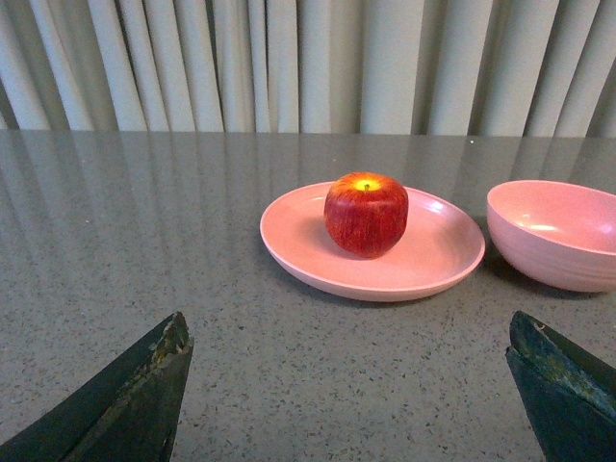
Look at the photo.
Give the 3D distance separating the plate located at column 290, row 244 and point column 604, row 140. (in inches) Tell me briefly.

27.7 inches

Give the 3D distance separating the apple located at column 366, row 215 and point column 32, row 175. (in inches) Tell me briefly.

18.7 inches

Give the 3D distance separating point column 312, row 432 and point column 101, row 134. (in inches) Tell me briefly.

27.1 inches

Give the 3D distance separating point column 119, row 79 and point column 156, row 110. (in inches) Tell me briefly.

3.0 inches

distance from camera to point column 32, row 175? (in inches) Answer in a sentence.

It's 20.2 inches away.

